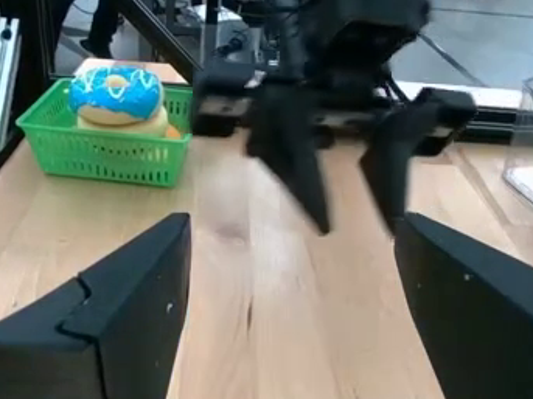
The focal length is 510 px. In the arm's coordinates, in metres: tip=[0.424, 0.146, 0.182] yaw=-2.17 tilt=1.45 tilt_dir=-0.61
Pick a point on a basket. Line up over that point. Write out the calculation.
Basket: at (76, 152)
Where the gripper would land: below the image
Gap right in the image ≈ -0.154 m
Gap up in the image ≈ 0.298 m
Image right, in the arm's axes = (cos(yaw), sin(yaw)) = (cos(-2.17), sin(-2.17)) = (-0.564, -0.826)
Image up, in the arm's axes = (-sin(yaw), cos(yaw)) = (0.826, -0.564)
Move = gap right × image right + gap up × image up = -0.154 × (-0.564, -0.826) + 0.298 × (0.826, -0.564) = (0.333, -0.041) m
New position = tip + move = (0.424, 0.146) + (0.333, -0.041) = (0.757, 0.105) m
Length of the move = √(0.333² + (-0.041)²) = 0.336 m
Lined up already (within 0.02 m)? 0.336 ≥ 0.02, so no
